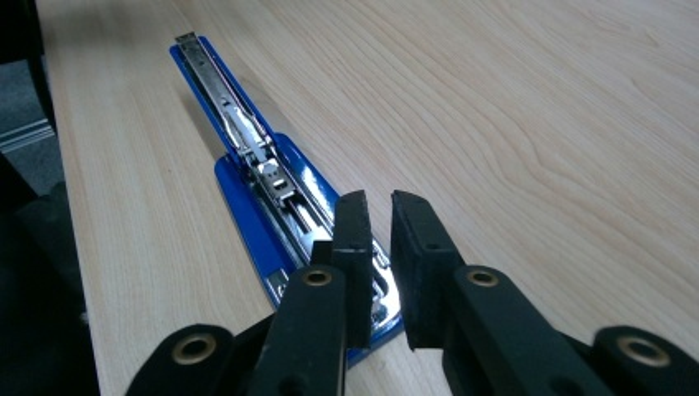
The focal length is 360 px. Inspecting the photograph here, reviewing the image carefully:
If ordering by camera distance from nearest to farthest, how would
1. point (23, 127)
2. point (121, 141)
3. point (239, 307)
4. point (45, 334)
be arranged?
point (239, 307), point (45, 334), point (121, 141), point (23, 127)

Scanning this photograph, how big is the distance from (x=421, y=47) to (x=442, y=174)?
0.410 feet

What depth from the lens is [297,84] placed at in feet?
0.850

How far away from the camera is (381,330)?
0.502ft

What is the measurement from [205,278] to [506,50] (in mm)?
262

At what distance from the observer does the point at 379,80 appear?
25.8cm

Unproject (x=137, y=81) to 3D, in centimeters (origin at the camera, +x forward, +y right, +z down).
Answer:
(27.0, -16.0, -8.8)

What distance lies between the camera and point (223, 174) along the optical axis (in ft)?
0.664

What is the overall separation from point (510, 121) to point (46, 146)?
1.395m

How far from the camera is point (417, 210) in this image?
3.58 inches

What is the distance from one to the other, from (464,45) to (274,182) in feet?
0.647

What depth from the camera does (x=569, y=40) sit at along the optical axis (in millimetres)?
275

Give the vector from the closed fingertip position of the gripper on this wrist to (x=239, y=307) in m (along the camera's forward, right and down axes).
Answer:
(0.057, -0.060, 0.046)

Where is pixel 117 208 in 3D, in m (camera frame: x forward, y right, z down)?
(0.205, -0.133, 0.006)

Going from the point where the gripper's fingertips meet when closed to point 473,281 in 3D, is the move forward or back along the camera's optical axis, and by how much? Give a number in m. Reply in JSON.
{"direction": "back", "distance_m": 0.044}

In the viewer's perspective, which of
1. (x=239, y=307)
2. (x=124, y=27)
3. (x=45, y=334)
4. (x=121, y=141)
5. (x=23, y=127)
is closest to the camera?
(x=239, y=307)

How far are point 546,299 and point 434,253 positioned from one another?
123 mm

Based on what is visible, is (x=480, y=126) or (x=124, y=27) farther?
(x=124, y=27)

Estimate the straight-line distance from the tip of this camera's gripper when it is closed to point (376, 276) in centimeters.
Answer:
5.8

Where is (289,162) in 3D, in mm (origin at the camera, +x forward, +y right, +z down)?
(193, -32, -19)

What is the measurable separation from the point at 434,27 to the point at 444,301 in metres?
0.276

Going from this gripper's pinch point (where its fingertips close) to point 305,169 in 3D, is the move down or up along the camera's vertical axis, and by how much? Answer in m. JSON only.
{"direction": "up", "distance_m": 0.022}

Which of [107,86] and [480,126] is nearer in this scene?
[480,126]

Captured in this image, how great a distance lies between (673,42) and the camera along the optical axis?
267 mm

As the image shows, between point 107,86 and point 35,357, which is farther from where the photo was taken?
point 107,86

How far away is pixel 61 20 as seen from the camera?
12.67 inches

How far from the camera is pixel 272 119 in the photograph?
0.789ft
